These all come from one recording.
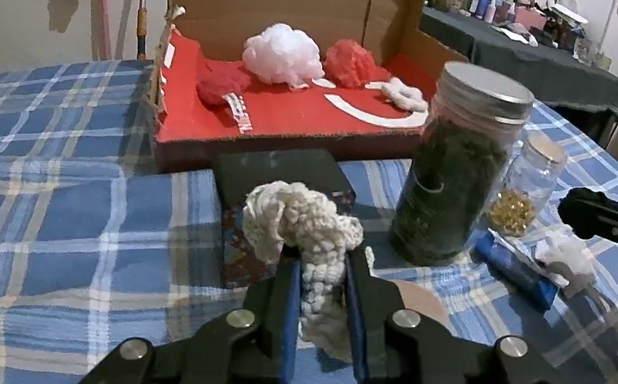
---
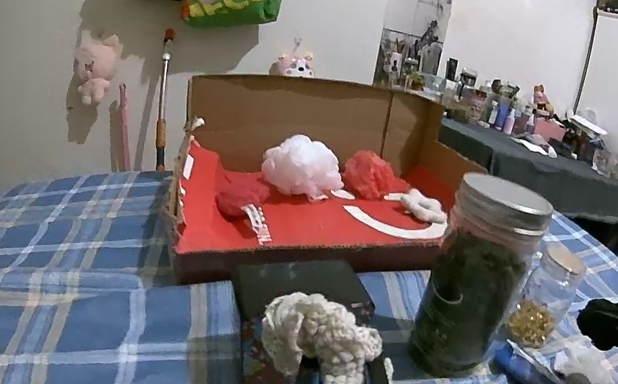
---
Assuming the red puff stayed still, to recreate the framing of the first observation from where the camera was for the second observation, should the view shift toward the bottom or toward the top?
toward the bottom
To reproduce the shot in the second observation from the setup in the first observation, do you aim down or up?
up
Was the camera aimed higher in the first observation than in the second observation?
no
